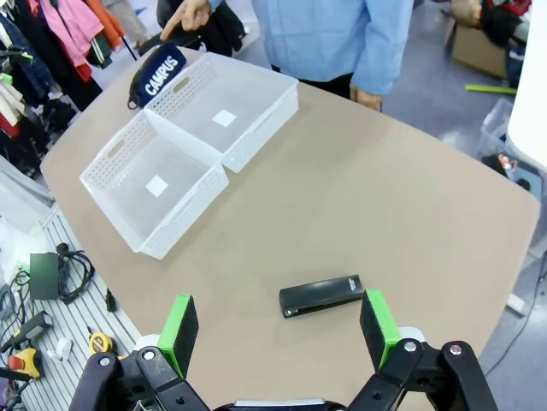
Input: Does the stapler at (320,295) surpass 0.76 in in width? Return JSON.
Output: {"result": true}
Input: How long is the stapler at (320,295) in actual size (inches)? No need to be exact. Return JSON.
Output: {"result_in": 4}
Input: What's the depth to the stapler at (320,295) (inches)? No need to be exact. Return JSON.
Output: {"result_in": 16}
